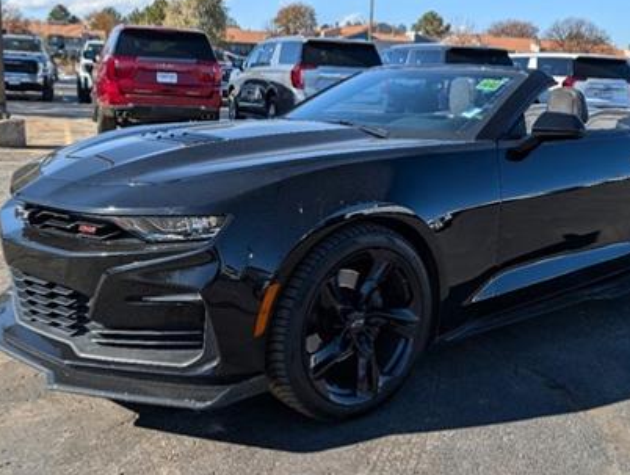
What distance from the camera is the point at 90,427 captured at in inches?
128

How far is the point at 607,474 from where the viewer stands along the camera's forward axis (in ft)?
9.71

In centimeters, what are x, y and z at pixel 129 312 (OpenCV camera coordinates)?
(-65, 26, 290)

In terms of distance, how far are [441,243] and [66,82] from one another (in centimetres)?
3584

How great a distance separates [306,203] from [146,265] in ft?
2.01

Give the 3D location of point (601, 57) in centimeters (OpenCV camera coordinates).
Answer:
(601, -379, 1676)

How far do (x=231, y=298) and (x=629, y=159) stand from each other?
8.57 feet

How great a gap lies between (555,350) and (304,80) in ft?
31.8

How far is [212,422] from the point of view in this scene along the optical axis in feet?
10.8

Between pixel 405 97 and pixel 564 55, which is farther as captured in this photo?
pixel 564 55

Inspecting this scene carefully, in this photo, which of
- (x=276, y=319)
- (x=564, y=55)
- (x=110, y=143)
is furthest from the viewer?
(x=564, y=55)

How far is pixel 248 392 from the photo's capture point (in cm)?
296

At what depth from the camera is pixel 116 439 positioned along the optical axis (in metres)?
3.15

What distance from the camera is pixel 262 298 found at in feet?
9.47

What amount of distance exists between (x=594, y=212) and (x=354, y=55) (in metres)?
10.1

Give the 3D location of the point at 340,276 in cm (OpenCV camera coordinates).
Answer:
(10, 15, 318)

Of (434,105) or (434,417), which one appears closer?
(434,417)

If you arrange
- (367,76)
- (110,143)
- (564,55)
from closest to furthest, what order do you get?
(110,143)
(367,76)
(564,55)

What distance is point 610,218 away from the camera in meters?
4.26

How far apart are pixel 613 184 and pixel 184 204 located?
2468 millimetres

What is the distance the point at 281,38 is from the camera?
14.5 m

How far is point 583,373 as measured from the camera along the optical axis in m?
3.87

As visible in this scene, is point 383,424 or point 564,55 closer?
point 383,424
